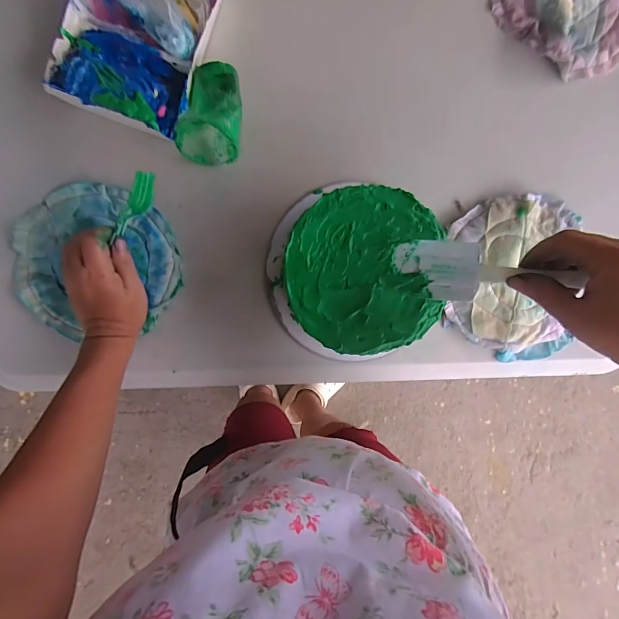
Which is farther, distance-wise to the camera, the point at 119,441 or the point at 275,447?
the point at 119,441

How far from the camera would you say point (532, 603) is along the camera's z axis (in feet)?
3.926

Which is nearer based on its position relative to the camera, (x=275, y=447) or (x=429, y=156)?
(x=429, y=156)

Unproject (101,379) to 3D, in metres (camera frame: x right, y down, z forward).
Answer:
(-0.192, 0.064, 0.350)

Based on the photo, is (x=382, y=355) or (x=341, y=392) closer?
(x=382, y=355)

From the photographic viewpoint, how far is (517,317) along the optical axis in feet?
1.345

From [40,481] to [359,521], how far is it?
0.759ft

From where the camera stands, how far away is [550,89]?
16.22 inches

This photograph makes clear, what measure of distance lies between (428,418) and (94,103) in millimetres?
1131

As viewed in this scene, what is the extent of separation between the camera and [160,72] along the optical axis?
1.264 ft

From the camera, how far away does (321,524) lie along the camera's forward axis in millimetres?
241

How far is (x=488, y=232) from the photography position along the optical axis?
410 mm

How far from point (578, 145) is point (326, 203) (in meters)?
0.309

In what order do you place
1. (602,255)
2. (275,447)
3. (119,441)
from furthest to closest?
(119,441) → (275,447) → (602,255)

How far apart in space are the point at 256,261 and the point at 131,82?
205 mm

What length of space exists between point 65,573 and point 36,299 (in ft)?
0.888

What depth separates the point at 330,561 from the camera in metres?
0.218

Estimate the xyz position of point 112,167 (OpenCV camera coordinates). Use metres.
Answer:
(-0.207, -0.149, 0.398)

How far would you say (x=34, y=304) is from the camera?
0.406 metres

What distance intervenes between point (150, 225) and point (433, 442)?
107.7cm

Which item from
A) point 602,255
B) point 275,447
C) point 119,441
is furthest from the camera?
point 119,441

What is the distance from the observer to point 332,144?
41.6 centimetres

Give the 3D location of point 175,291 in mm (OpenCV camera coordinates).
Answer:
(-147, -20, 416)
